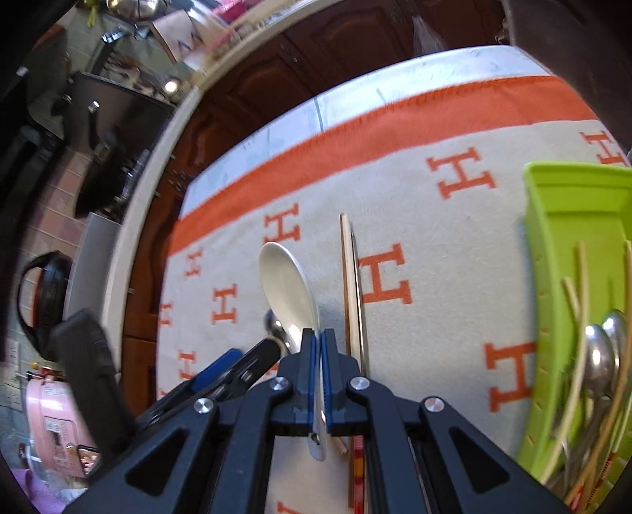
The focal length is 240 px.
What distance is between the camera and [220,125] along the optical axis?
26.98 inches

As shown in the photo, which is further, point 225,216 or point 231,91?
point 231,91

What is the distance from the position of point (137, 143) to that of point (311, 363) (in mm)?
1050

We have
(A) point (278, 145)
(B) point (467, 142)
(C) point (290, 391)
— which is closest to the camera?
(C) point (290, 391)

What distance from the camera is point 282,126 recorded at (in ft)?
1.03

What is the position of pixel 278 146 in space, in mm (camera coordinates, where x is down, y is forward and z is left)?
(-173, 299, 54)

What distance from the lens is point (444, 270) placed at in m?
0.14

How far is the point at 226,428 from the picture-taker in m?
0.06

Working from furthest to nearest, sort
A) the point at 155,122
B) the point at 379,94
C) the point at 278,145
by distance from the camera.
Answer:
the point at 155,122 → the point at 278,145 → the point at 379,94

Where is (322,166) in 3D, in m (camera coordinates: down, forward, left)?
(-0.109, 0.233, -0.006)

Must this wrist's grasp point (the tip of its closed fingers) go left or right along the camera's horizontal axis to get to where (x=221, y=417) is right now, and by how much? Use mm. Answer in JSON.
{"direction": "left", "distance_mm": 33}

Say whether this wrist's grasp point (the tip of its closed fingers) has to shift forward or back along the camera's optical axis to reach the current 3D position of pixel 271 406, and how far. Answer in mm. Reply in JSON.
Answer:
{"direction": "back", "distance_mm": 60}

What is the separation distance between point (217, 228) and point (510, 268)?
0.33m

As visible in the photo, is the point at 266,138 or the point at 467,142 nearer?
the point at 467,142

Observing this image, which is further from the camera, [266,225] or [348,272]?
[266,225]

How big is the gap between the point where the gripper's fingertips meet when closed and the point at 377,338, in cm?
4.9

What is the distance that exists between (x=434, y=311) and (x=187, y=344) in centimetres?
29.5

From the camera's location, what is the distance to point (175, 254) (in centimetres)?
37.9

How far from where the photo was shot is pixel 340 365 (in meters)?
0.09

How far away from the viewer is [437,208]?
157mm

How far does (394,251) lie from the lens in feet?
0.55

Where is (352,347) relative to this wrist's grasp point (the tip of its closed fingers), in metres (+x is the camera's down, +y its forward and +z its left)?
(0.016, 0.032, -0.023)

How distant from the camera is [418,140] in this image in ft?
0.59

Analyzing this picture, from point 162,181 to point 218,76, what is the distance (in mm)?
450

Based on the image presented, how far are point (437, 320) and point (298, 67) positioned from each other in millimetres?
837

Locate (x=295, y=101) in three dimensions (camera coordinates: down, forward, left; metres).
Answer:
(-0.612, 0.707, 0.077)

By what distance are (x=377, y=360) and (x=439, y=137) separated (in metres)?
0.19
